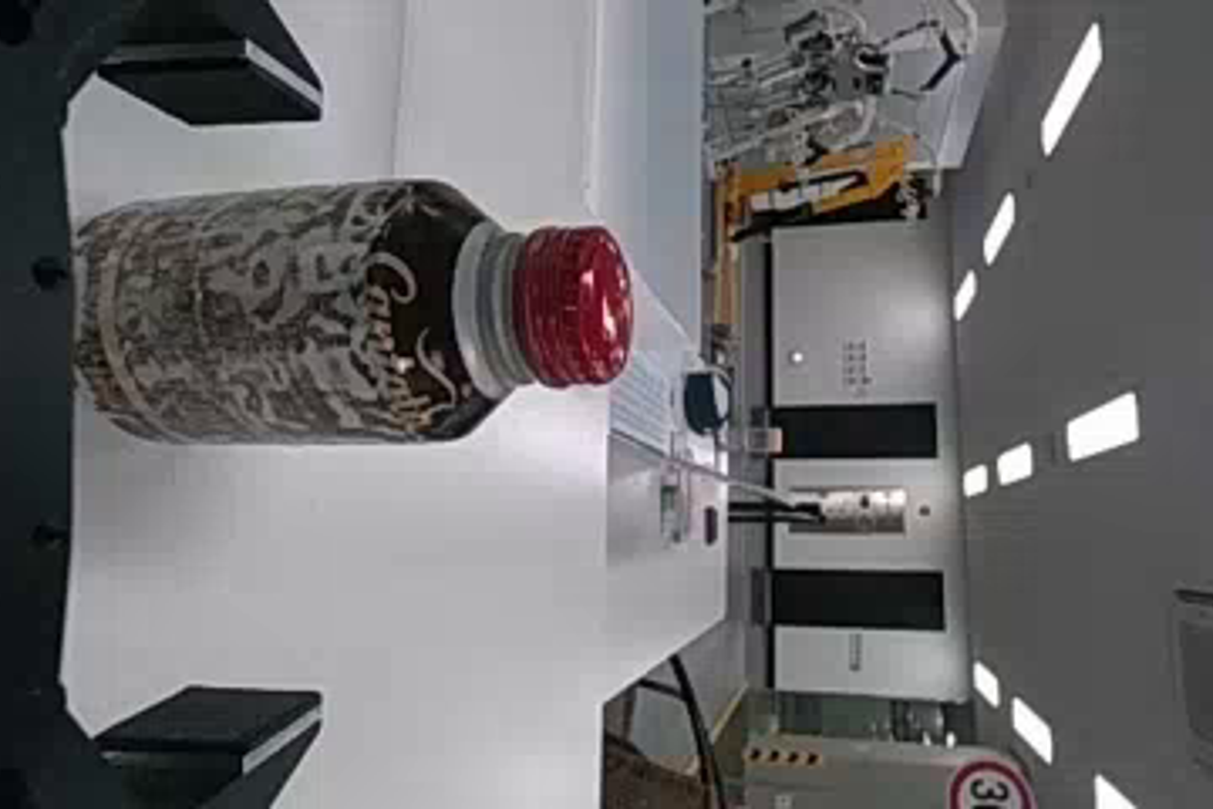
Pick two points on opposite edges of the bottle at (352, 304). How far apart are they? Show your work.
Real span ≈ 5.9 cm
Edges: (349, 184), (357, 440)
Span in pixels = √((357 − 349)² + (440 − 184)²) = 256 px
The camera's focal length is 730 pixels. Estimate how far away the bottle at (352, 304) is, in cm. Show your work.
Depth = focal length × real span ÷ span in pixels = 730 × 5.9 ÷ 256 = 16.8 cm
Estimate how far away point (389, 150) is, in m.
0.314
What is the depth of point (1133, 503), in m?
4.134
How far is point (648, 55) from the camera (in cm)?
58.9
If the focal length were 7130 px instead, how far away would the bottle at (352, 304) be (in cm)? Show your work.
Depth = focal length × real span ÷ span in pixels = 7130 × 5.9 ÷ 256 = 164.3 cm
